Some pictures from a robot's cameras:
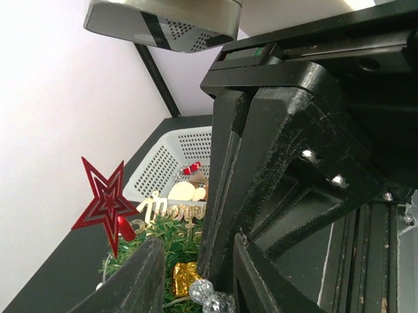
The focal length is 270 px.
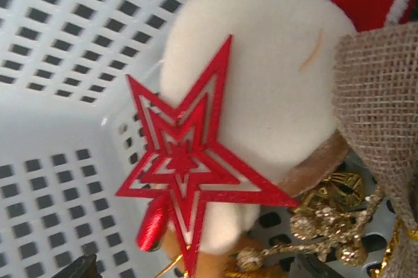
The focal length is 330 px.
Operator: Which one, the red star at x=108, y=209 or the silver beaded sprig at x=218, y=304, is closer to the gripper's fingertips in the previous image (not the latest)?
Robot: The silver beaded sprig
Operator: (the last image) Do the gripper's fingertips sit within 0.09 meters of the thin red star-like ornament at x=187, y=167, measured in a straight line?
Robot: Yes
